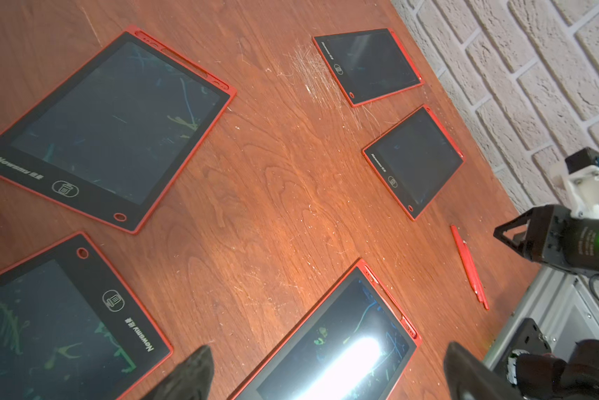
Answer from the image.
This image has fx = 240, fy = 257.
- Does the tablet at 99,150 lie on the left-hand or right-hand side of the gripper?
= left
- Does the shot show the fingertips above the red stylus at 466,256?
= no
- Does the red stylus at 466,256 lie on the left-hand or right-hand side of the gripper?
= right
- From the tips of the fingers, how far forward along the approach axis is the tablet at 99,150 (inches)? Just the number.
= 7.7
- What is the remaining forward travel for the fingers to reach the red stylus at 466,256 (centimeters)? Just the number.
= 28.1
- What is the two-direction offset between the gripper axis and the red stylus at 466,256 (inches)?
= 9.4 right, 6.3 down
